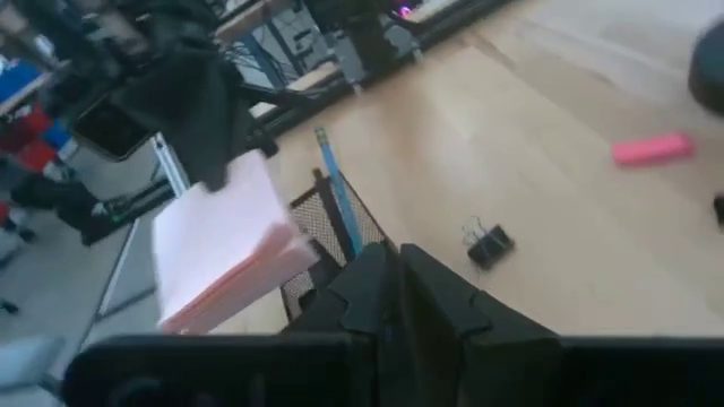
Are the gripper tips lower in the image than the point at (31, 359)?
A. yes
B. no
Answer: B
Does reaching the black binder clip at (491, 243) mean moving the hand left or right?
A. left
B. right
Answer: B
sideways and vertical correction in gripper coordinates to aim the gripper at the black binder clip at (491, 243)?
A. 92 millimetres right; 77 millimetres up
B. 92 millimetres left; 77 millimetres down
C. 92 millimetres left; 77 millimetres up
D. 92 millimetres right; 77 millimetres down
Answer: D
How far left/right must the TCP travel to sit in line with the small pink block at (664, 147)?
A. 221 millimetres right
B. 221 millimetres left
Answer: A
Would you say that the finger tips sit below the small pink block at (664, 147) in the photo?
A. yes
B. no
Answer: A
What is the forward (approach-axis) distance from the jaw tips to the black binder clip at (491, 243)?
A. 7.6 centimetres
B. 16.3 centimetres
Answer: B
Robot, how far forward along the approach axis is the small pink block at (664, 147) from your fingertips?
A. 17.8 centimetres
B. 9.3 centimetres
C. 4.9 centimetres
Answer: A
